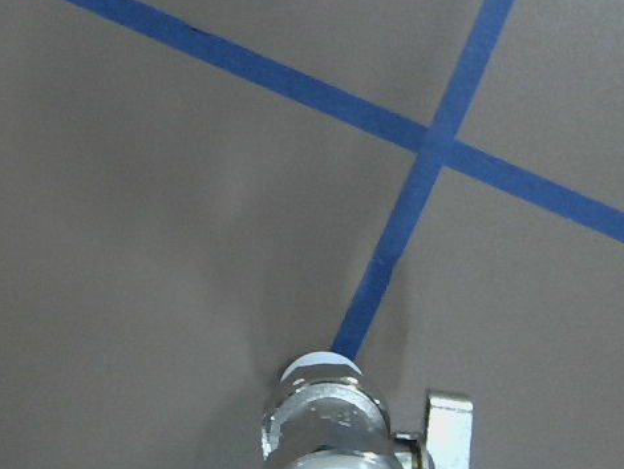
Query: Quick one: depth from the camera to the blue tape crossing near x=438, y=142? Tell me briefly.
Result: 8.8 inches or so.
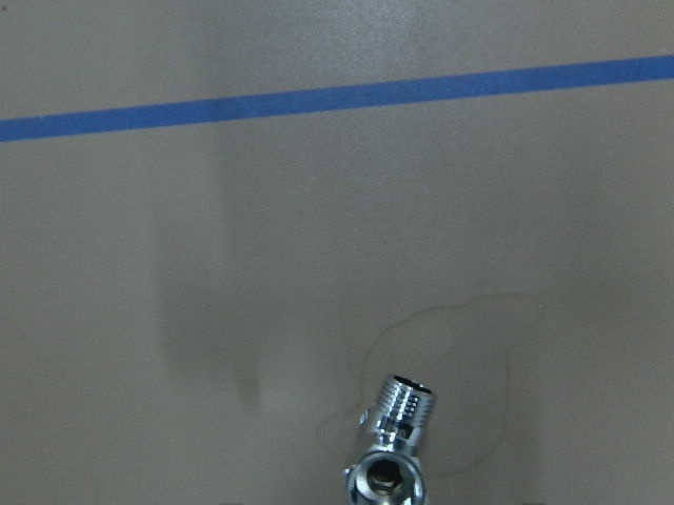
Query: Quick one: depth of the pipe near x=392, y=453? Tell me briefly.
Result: 6.3 inches or so.
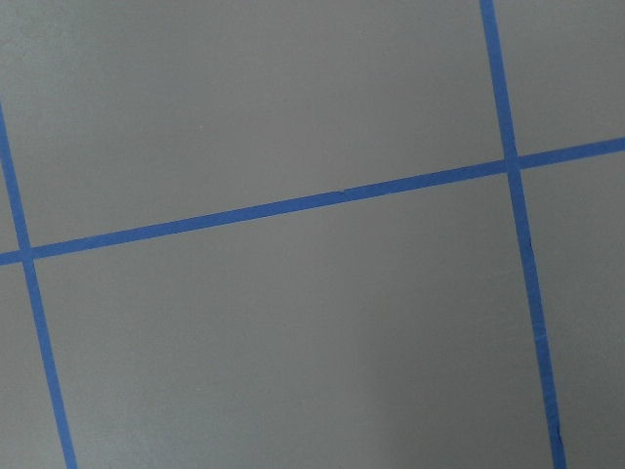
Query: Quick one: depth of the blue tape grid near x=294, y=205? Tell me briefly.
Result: 14.4 inches or so.
